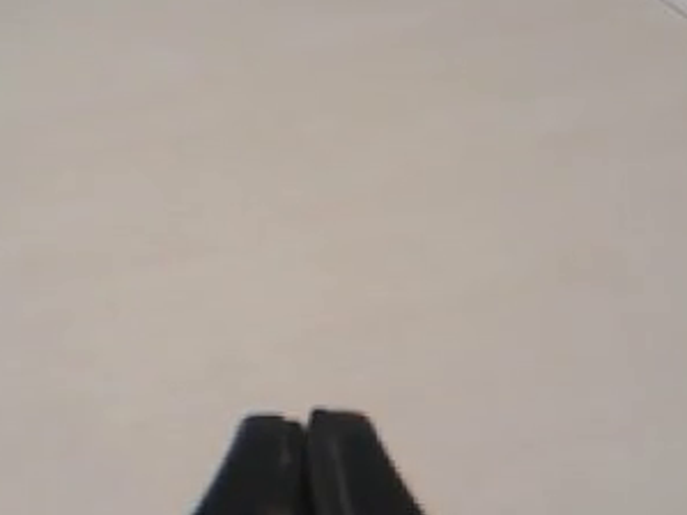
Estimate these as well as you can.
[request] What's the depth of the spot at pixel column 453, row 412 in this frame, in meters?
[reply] 0.37 meters
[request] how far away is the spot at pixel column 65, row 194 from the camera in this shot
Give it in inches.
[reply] 18 inches
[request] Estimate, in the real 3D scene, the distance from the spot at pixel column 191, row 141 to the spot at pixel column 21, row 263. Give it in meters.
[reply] 0.10 meters
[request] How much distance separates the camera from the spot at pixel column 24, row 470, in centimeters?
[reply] 35 centimeters
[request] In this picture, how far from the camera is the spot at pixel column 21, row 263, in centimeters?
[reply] 43 centimeters
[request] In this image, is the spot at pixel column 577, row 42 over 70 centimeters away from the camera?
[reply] no
